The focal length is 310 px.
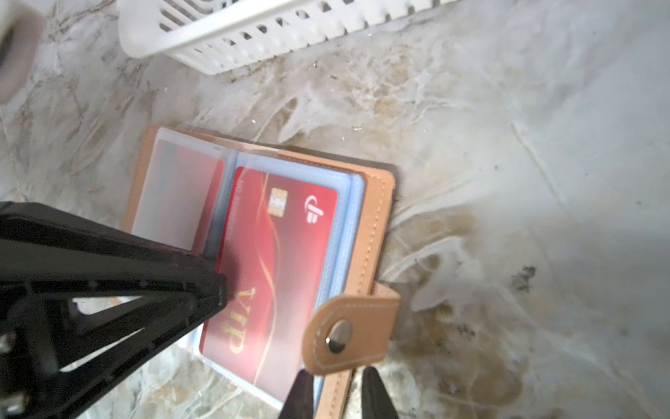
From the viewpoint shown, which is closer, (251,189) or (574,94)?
(574,94)

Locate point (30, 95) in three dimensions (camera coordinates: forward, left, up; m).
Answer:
(0.273, 0.265, 0.092)

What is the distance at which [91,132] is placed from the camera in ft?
0.738

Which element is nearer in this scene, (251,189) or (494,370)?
(494,370)

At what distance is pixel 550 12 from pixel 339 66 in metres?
0.081

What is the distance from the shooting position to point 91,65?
234 millimetres

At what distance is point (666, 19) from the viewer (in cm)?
9.4

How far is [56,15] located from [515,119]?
360mm

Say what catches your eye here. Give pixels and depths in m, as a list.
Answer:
- red VIP credit card (274, 260): 0.135 m
- white slotted basket (285, 4): 0.107 m

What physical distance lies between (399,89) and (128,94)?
0.187 metres

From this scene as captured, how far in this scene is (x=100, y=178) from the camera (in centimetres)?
21.5

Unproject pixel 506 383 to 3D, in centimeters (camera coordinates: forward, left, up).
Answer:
(10.3, -5.7, -5.4)

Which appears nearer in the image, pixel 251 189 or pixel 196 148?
pixel 251 189

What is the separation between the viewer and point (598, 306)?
0.094 metres

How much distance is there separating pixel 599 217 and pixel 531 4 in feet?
0.239

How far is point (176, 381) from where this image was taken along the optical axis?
167mm

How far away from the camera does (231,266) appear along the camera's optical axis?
5.68 inches

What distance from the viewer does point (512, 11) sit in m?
0.113
